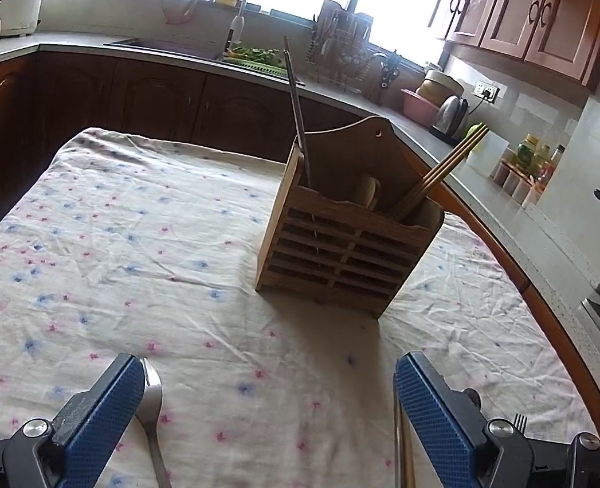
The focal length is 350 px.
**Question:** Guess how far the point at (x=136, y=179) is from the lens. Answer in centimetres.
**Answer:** 43.0

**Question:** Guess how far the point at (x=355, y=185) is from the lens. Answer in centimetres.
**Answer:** 34.6

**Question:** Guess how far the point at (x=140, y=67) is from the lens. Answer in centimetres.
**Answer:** 107.5

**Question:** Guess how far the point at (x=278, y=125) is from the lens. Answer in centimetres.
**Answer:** 129.6

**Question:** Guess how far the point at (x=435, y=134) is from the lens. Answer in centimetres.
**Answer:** 147.4

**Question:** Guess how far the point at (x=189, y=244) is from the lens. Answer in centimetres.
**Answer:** 36.3

